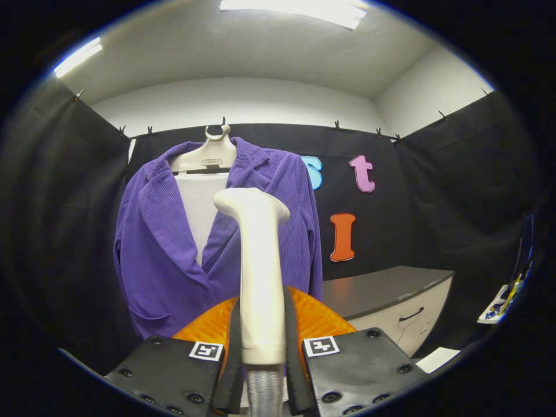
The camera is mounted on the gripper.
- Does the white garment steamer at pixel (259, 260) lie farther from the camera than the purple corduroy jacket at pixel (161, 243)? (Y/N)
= N
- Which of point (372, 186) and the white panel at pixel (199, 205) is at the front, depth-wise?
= white panel at pixel (199, 205)
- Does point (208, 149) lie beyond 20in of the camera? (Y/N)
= N
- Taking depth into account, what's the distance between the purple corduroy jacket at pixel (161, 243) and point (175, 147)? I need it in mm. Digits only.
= 266
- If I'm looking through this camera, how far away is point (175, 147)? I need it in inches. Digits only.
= 15.3
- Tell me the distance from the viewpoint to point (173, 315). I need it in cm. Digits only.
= 26.2
